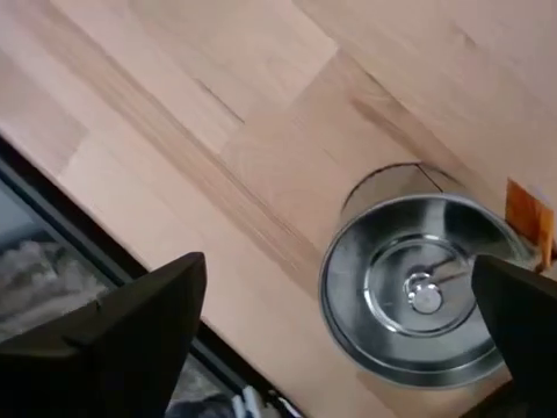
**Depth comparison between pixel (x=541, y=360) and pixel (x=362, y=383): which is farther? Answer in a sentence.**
Between pixel (x=541, y=360) and pixel (x=362, y=383), the greater distance from the camera belongs to pixel (x=362, y=383).

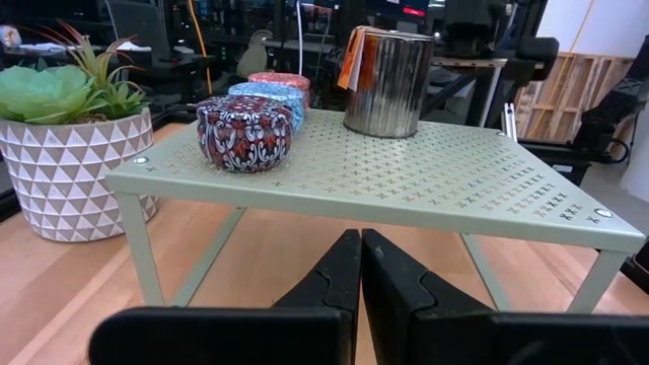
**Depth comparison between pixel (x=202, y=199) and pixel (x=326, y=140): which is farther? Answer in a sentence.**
Between pixel (x=202, y=199) and pixel (x=326, y=140), the greater distance from the camera belongs to pixel (x=326, y=140).

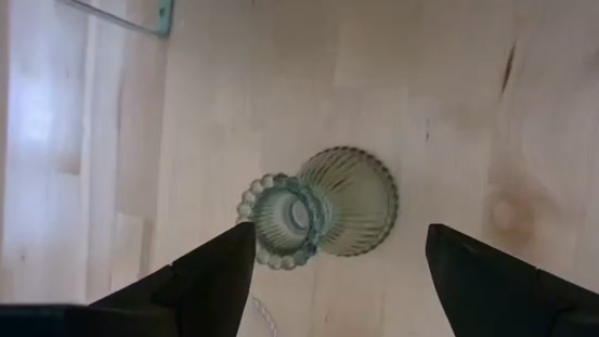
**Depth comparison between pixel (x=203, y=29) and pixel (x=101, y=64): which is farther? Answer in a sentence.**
Between pixel (x=203, y=29) and pixel (x=101, y=64), the greater distance from the camera belongs to pixel (x=101, y=64).

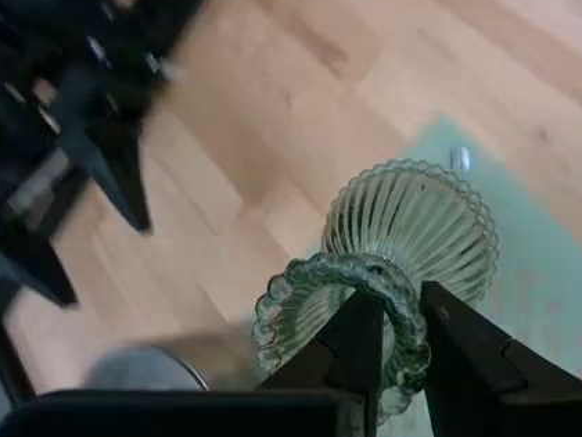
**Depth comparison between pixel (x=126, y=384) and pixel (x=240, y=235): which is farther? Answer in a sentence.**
Between pixel (x=126, y=384) and pixel (x=240, y=235), the greater distance from the camera belongs to pixel (x=240, y=235).

